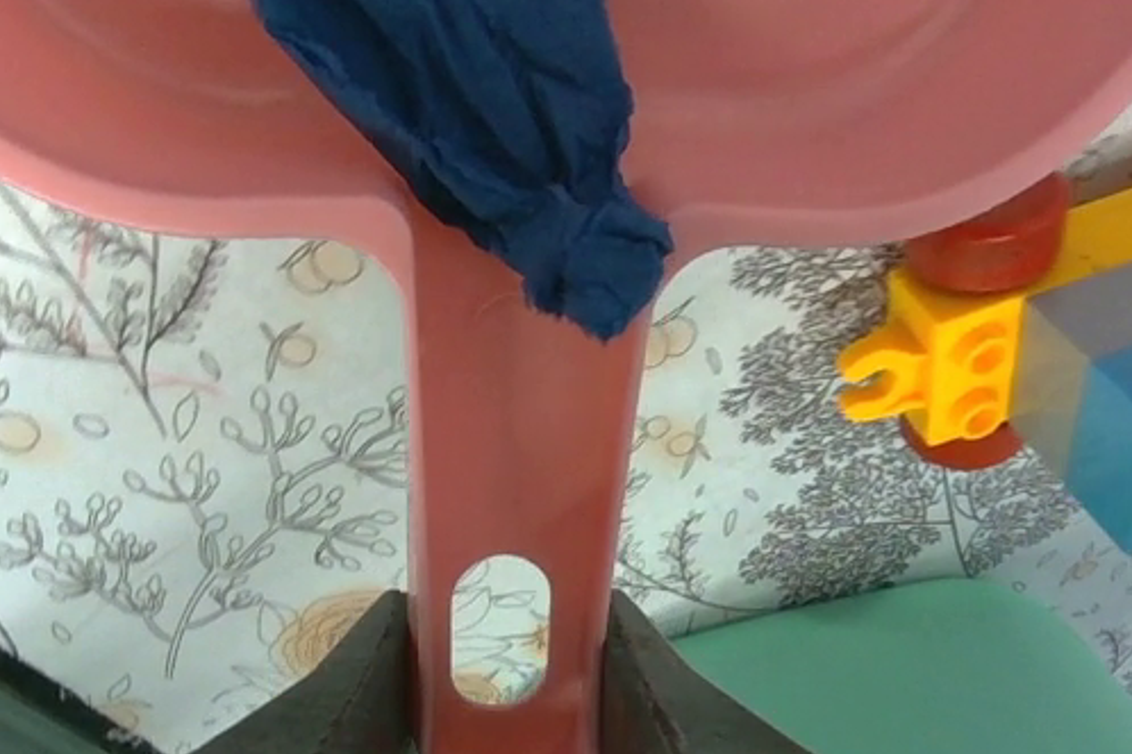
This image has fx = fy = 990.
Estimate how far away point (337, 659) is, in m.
0.11
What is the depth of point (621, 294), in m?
0.10
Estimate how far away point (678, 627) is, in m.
0.27
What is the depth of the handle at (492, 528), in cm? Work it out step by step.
Actual size ≈ 2.4 cm
Endpoints: (412, 519), (615, 543)
Size in the image = sqrt((615 - 412)^2 + (543 - 519)^2) = 204 px
Distance = focal length * actual size / size in the image = 990 * 2.4 / 204 = 11.6 cm
